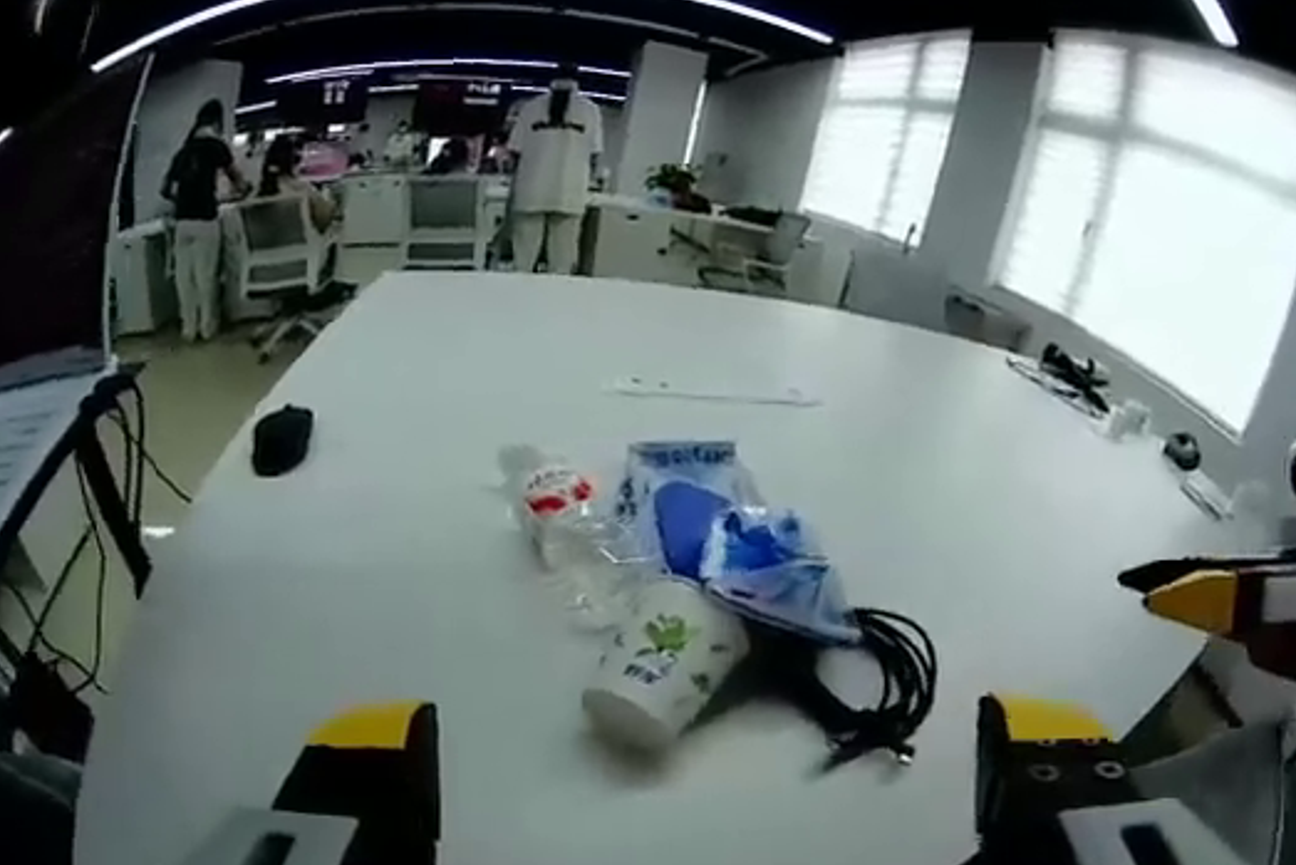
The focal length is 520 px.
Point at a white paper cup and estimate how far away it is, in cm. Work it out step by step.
Location: (677, 643)
Endpoints: (615, 633), (704, 701)
Size in pixels = sqrt((704 - 615)^2 + (701 - 633)^2) = 112 px
Physical size: about 5.8 cm
Distance = focal length * physical size / size in pixels = 520 * 5.8 / 112 = 26.9 cm
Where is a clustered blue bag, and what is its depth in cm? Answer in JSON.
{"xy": [687, 499], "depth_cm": 44.3}
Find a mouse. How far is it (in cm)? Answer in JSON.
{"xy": [281, 437], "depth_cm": 36.0}
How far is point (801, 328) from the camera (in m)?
1.079
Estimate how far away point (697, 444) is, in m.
0.492
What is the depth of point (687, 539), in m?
0.402
